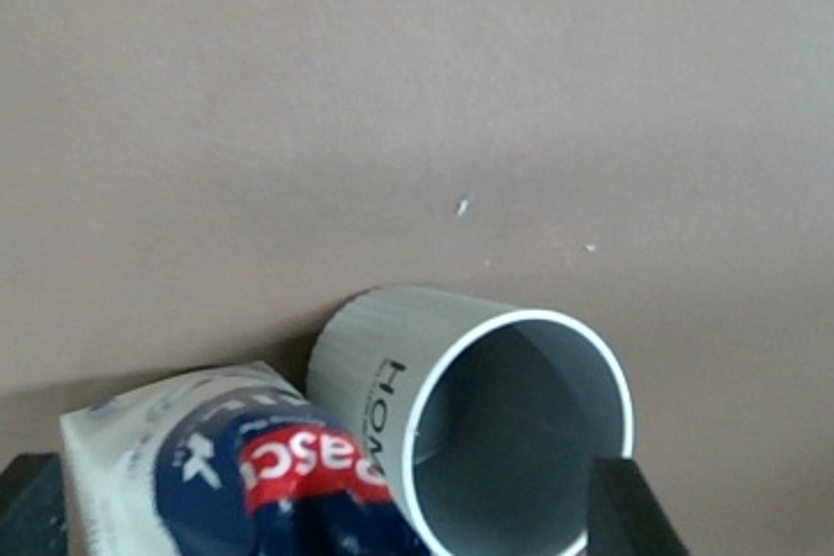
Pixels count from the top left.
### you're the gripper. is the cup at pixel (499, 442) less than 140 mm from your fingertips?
no

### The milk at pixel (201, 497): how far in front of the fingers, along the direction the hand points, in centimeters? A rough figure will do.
2 cm in the pointing direction.

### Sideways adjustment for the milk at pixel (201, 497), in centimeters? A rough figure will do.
My estimate is 3 cm left.

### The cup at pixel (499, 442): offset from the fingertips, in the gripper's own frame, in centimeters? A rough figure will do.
Shift 5 cm right, 5 cm down and 16 cm forward.

